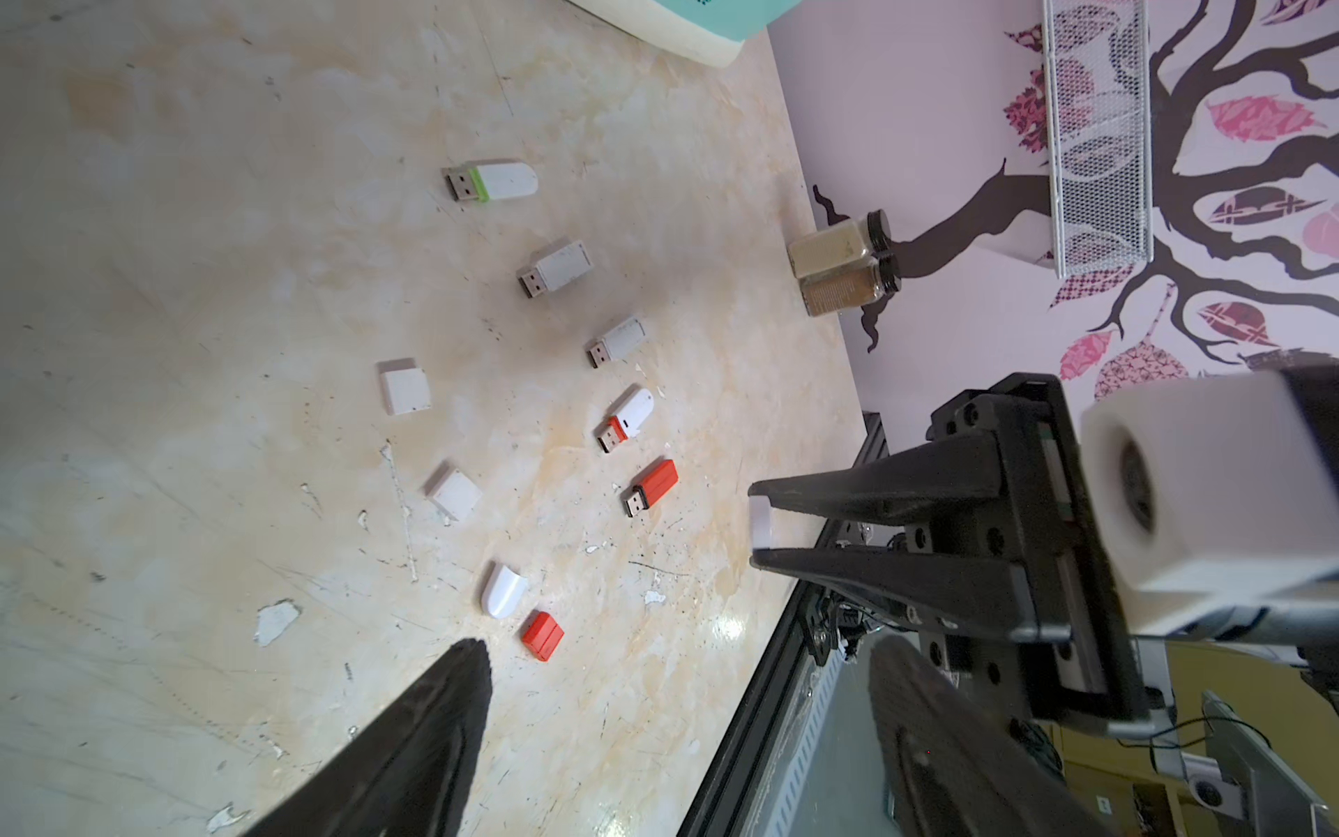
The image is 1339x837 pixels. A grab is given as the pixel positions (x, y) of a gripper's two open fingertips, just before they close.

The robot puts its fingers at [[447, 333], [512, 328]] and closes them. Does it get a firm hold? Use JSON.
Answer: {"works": false, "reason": "misses"}

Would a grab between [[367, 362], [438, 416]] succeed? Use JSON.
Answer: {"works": false, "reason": "slips"}

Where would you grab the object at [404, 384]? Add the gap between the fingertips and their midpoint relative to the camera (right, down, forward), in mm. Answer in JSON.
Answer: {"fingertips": [[354, 400], [446, 384]], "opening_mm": 39, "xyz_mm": [-120, -4, 206]}

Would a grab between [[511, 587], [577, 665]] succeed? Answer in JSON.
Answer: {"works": false, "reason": "blocked"}

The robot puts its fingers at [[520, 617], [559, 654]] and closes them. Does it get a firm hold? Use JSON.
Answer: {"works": true}

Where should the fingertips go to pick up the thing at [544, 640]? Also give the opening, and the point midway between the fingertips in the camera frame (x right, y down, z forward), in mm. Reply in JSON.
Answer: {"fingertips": [[518, 613], [560, 658]], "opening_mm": 38, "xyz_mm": [-70, 116, 245]}

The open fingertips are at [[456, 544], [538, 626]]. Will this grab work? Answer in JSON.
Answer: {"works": false, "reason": "blocked"}

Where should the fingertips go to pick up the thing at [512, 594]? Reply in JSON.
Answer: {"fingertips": [[467, 576], [527, 608]]}

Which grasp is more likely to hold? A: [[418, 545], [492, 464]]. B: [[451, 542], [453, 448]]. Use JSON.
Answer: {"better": "A", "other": "slips"}

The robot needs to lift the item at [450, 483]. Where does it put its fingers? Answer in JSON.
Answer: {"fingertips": [[420, 463], [482, 523]]}

